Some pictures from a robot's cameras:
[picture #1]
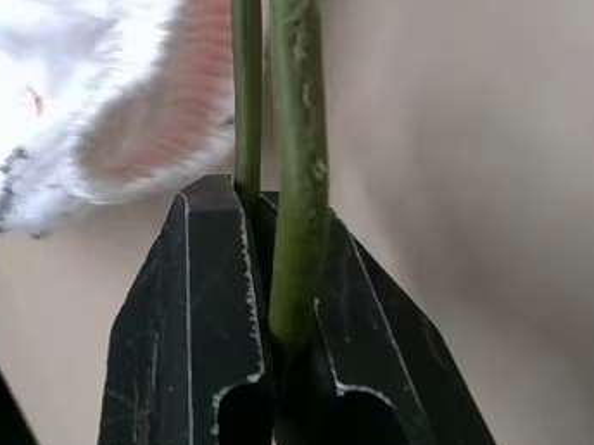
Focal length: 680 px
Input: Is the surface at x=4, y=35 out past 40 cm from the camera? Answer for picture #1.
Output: no
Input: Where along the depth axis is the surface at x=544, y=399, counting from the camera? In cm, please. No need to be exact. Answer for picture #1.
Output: 11 cm
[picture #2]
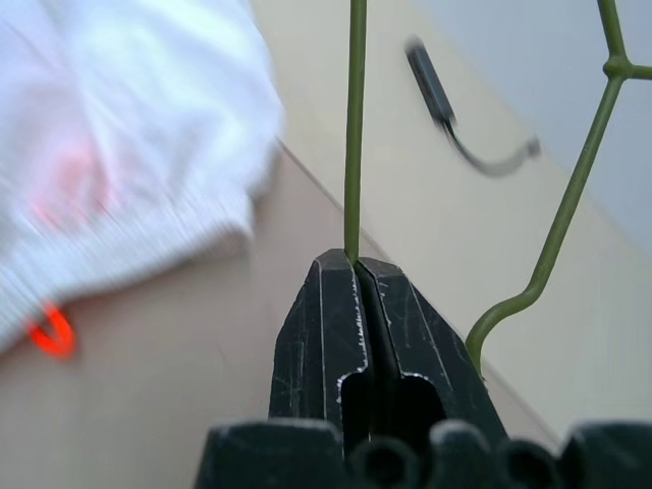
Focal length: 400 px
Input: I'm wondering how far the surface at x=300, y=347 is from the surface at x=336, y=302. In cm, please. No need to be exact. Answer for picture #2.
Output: 1 cm
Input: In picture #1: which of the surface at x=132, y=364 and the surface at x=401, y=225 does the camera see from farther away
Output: the surface at x=401, y=225
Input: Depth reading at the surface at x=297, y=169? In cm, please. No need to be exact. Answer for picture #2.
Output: 30 cm
